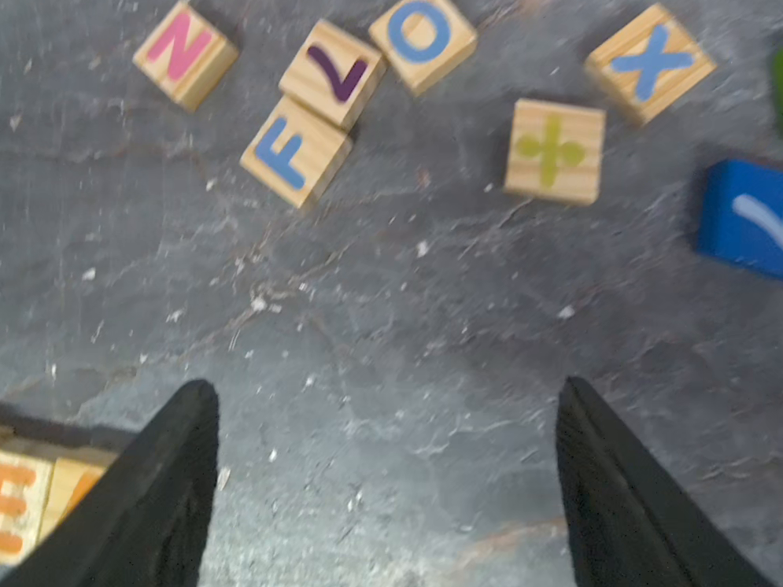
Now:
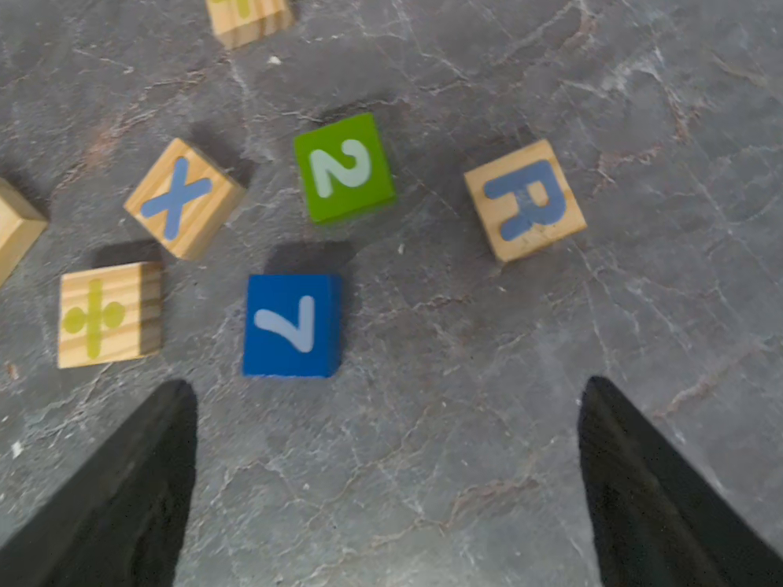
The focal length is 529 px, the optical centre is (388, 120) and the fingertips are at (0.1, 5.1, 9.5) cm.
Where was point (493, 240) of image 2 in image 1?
out of view
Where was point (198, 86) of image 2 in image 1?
out of view
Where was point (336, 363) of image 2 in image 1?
out of view
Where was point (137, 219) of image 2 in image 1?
[600, 71]
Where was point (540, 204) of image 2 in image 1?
out of view
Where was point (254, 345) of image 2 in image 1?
[726, 227]
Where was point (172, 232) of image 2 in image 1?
[644, 94]
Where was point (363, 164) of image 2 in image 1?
out of view
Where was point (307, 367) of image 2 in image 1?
out of view
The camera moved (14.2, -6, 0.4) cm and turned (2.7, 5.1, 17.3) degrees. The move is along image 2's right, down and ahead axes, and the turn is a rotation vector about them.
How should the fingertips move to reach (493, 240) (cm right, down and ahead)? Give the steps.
In image 1: out of view, so can't triangulate
Depth by eye: about 16.9 cm
Right of the camera: about 3.4 cm
Down from the camera: about 3.6 cm
Offset = (right, down, depth) - fingertips = (3.4, 3.6, 16.9) - (0.1, 5.1, 9.5) = (3.3, -1.5, 7.4) cm
Between the fingers? no
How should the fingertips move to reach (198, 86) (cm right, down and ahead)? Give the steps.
In image 1: out of view, so can't triangulate
Depth by eye: about 21.5 cm
Right of the camera = (x - centre x) * depth / focal length = (198 - 388) * 21.5 / 529 = -7.7 cm
Down from the camera = (y - centre y) * depth / focal length = (86 - 120) * 21.5 / 529 = -1.4 cm
Offset = (right, down, depth) - fingertips = (-7.7, -1.4, 21.5) - (0.1, 5.1, 9.5) = (-7.8, -6.5, 12.0) cm
Between the fingers? no
